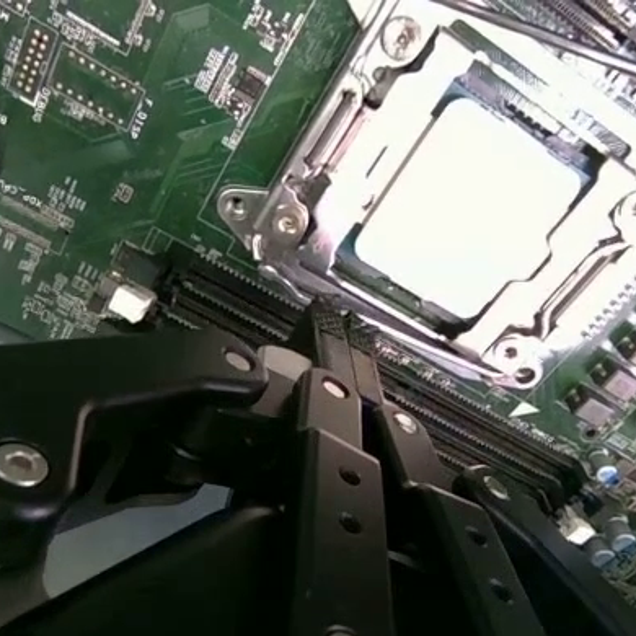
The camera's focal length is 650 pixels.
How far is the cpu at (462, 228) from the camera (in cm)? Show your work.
Real span ≈ 4.3 cm
Endpoints: (418, 294), (527, 134)
Apparent span = sqrt((527 - 418)^2 + (294 - 134)^2) = 194 px
Depth = focal length * real span / apparent span = 650 * 4.3 / 194 = 14.4 cm
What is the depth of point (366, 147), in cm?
14.6
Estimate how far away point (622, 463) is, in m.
0.20
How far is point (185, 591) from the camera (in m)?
0.07
